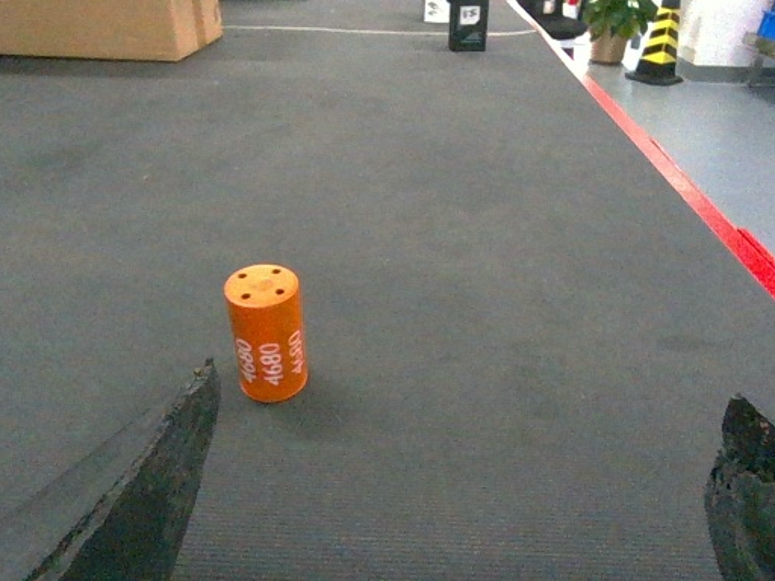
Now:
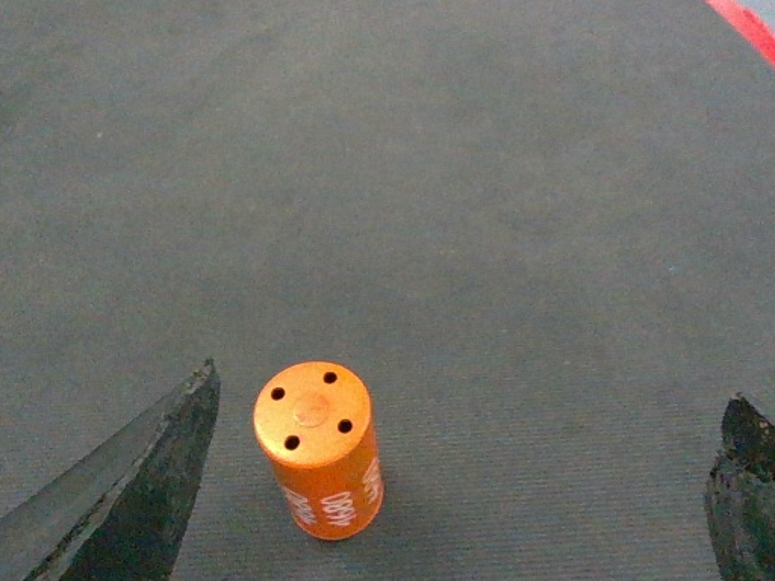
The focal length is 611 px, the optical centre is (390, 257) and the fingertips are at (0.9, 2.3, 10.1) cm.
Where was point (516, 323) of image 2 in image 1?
[423, 300]
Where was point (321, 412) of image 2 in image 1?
[266, 285]
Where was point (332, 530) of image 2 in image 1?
[265, 390]
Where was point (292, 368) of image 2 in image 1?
[254, 267]
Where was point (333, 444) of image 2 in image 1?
[271, 298]
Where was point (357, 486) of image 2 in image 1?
[285, 344]
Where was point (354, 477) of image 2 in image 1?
[283, 332]
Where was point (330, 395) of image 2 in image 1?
[274, 279]
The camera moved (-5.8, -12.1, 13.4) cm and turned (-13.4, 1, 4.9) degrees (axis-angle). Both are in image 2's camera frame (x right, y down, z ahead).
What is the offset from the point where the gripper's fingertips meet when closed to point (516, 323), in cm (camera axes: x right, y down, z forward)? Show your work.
In image 1: (423, 300)
Lens distortion: small
Corrected for the turn = (423, 300) rotated by (13.4, -1, -4.9) degrees = (410, 154)
Disparity in y = 154 - 323 = -169 px
Pixels from centre = 154 - 257 = -103 px
Depth = (focal length * move down - pixels from centre * move ahead) / disparity = (611 * (-12.1) - (-103) * 13.4) / (-169) = (-7393.1 - (-1380.2)) / (-169) = -6012.9 / (-169) = 35.6 cm
Right of the camera = (x - centre x) * depth / focal length = (516 - 390) * 35.6 / 611 = 7.3 cm
Down from the camera = (y - centre y) * depth / focal length = (323 - 257) * 35.6 / 611 = 3.8 cm
Offset = (right, down, depth) - fingertips = (7.3, 3.8, 35.6) - (0.9, 2.3, 10.1) = (6.4, 1.5, 25.5) cm
Between the fingers? no
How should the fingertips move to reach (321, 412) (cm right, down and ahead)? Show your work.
In image 1: (266, 285)
Lens distortion: small
Corrected for the turn = (266, 285) rotated by (13.4, -1, -4.9) degrees = (250, 152)
Disparity in y = 152 - 412 = -260 px
Pixels from centre = 152 - 257 = -105 px
Depth = (focal length * move down - pixels from centre * move ahead) / disparity = (611 * (-12.1) - (-105) * 13.4) / (-260) = (-7393.1 - (-1407)) / (-260) = -5986.1 / (-260) = 23.0 cm
Right of the camera = (x - centre x) * depth / focal length = (321 - 390) * 23.0 / 611 = -2.6 cm
Down from the camera = (y - centre y) * depth / focal length = (412 - 257) * 23.0 / 611 = 5.8 cm
Offset = (right, down, depth) - fingertips = (-2.6, 5.8, 23.0) - (0.9, 2.3, 10.1) = (-3.5, 3.5, 12.9) cm
Between the fingers? no
